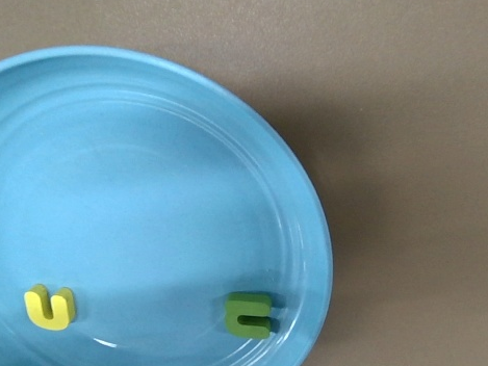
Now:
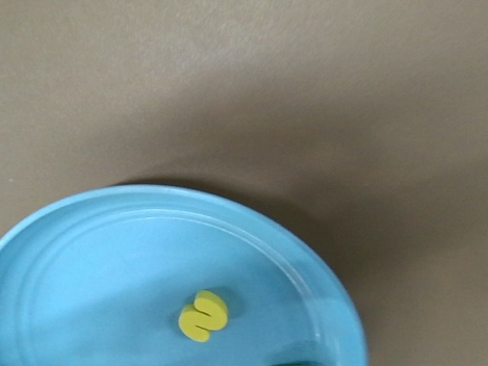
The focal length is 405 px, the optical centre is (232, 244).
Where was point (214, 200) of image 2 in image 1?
[205, 83]
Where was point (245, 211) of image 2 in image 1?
[235, 103]
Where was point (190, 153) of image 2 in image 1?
[185, 39]
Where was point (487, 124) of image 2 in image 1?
out of view
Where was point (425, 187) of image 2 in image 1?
[420, 124]
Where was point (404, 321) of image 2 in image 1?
[372, 267]
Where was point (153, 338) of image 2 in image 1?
[112, 244]
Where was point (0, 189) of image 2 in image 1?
out of view
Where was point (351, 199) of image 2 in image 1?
[344, 123]
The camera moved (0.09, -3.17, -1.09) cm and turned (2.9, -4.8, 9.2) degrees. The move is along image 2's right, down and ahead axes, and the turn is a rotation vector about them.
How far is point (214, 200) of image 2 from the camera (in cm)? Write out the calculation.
Match in image 1: (205, 83)
Lens distortion: small
With the camera's turn undone = (205, 83) rotated by (-2.9, 4.8, -9.2) degrees = (216, 110)
Disparity in y = 110 - 200 = -90 px
Pixels from centre = 110 - 244 = -134 px
Depth = (focal length * move down - pixels from centre * move ahead) / disparity = (405 * (-3.17) - (-134) * (-1.09)) / (-90) = (-1283.85 - 146.06) / (-90) = -1429.91 / (-90) = 15.9 cm
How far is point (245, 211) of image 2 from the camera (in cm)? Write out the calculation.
Match in image 1: (235, 103)
Lens distortion: small
With the camera's turn undone = (235, 103) rotated by (-2.9, 4.8, -9.2) degrees = (248, 124)
Disparity in y = 124 - 211 = -87 px
Pixels from centre = 124 - 244 = -120 px
Depth = (focal length * move down - pixels from centre * move ahead) / disparity = (405 * (-3.17) - (-120) * (-1.09)) / (-87) = (-1283.85 - 130.8) / (-87) = -1414.65 / (-87) = 16.3 cm
